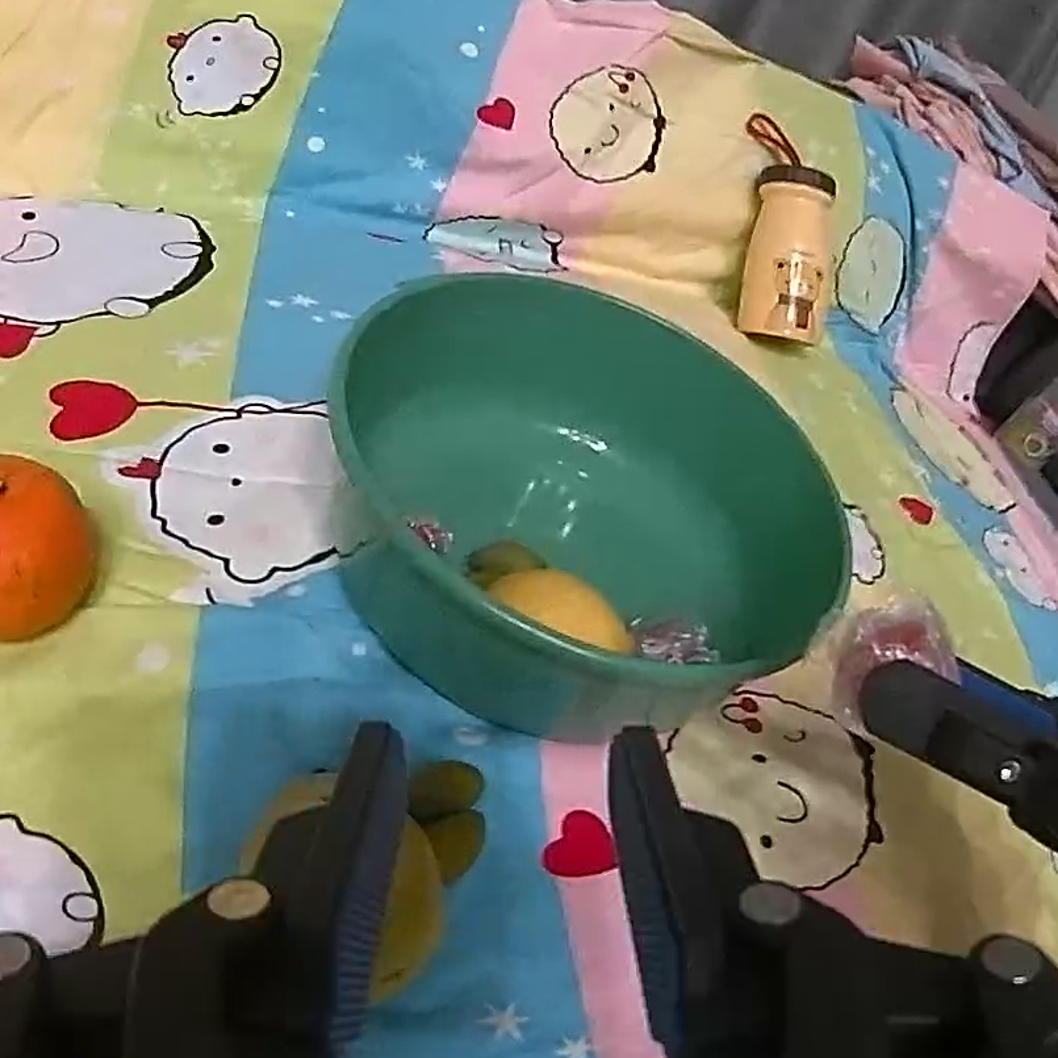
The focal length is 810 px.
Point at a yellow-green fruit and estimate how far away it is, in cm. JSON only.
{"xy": [565, 603], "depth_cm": 26.5}
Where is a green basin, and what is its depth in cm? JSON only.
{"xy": [543, 413], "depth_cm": 38.1}
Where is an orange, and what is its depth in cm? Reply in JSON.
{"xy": [3, 538], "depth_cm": 20.9}
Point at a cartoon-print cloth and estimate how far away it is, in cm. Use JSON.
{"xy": [69, 176], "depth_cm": 43.3}
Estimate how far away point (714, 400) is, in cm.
36.3
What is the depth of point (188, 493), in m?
0.301
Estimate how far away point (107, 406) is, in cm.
31.5
